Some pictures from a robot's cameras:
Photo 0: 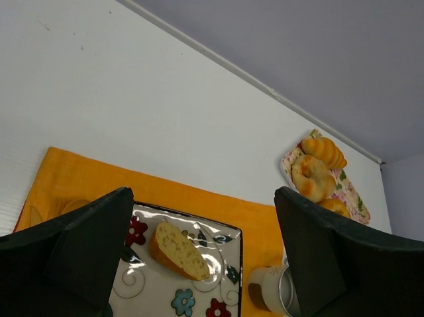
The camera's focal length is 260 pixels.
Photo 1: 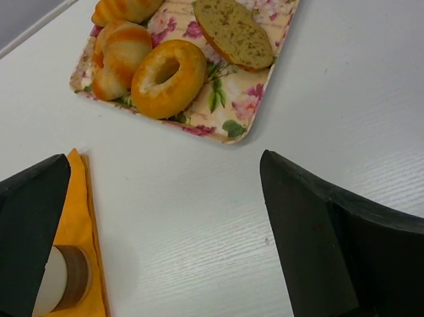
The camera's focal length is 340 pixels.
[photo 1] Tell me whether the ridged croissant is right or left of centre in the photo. left
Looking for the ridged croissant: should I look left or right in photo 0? right
